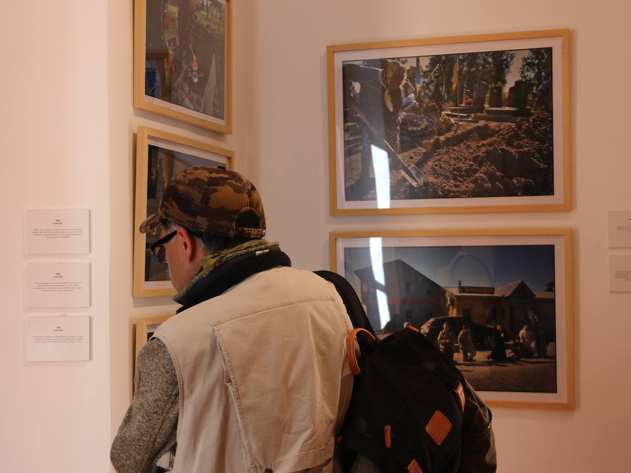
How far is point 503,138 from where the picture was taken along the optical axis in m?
2.80

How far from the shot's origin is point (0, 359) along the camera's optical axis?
2.18 m

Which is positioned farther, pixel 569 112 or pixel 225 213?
pixel 569 112

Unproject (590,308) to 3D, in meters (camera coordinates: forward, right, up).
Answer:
(2.72, 1.19, -0.31)

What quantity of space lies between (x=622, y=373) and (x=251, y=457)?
6.61ft

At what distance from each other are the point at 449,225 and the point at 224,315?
1.73 metres

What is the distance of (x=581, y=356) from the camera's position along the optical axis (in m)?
2.72

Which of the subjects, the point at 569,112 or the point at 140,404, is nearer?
the point at 140,404

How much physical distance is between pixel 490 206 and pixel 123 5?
1720 millimetres

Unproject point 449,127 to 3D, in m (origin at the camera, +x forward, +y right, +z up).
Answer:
(2.84, 0.61, 0.50)

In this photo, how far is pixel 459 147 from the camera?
9.29ft

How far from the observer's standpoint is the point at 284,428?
131cm

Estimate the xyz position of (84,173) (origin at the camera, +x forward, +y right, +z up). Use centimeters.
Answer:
(218, -82, 22)

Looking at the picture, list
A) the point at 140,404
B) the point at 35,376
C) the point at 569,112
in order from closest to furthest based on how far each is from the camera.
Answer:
the point at 140,404, the point at 35,376, the point at 569,112

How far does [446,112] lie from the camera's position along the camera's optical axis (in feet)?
9.34

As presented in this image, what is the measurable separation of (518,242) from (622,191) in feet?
1.56

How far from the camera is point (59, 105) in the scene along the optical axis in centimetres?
219

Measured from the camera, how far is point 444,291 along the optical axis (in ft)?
9.22

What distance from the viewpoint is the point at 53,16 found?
220 centimetres

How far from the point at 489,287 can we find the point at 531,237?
281 millimetres

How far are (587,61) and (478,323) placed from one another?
4.05 ft

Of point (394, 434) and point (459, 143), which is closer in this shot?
point (394, 434)

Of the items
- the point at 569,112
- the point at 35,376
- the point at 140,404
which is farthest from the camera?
the point at 569,112
